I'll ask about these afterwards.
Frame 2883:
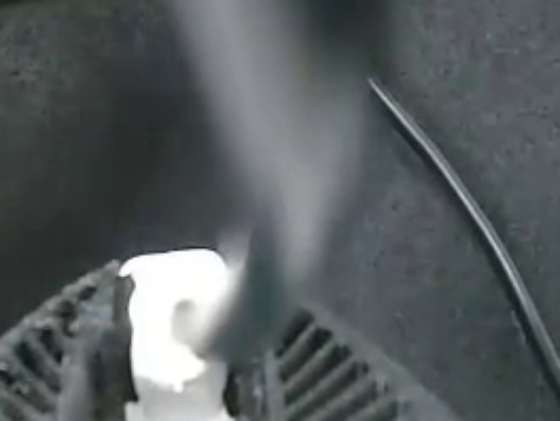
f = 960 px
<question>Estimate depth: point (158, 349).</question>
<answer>0.121 m</answer>
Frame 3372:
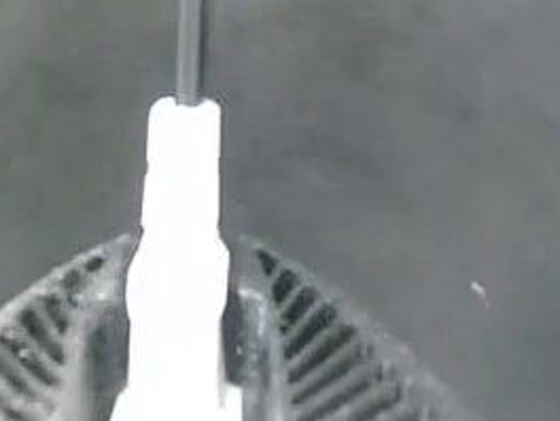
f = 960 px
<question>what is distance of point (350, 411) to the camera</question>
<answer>0.101 m</answer>
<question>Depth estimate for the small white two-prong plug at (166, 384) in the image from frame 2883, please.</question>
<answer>0.121 m</answer>
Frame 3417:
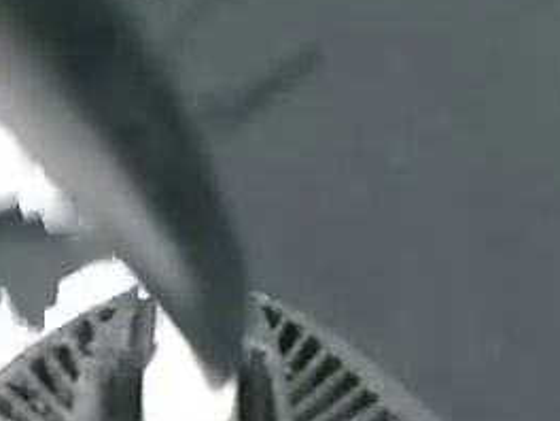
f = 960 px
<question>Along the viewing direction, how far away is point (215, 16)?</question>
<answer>0.453 m</answer>
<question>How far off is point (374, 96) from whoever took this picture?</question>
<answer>0.412 m</answer>
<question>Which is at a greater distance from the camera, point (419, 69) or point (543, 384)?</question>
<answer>Point (419, 69)</answer>
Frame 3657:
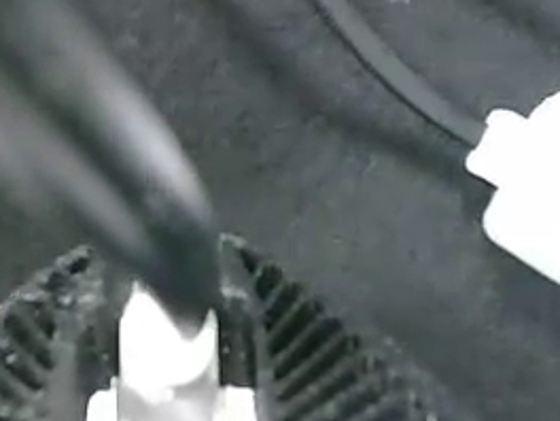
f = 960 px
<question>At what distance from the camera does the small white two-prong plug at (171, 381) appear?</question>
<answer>0.117 m</answer>
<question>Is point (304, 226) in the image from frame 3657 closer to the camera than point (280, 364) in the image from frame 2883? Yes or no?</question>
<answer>No</answer>
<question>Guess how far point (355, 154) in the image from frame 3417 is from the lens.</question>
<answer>0.392 m</answer>
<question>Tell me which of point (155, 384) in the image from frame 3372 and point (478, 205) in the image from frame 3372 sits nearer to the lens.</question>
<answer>Point (155, 384) in the image from frame 3372</answer>
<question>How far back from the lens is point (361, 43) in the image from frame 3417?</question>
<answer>0.432 m</answer>
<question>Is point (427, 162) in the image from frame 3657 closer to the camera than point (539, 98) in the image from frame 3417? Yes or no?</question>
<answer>Yes</answer>
